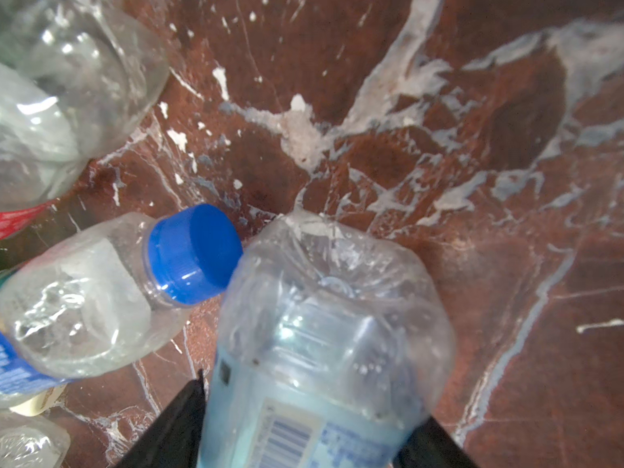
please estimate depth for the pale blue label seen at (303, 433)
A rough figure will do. It's 7 cm away.
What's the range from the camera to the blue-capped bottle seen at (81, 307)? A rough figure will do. 8 cm from the camera.
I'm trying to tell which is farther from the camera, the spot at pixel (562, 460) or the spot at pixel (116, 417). The spot at pixel (116, 417) is the more distant one.
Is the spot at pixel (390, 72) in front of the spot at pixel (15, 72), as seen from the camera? no
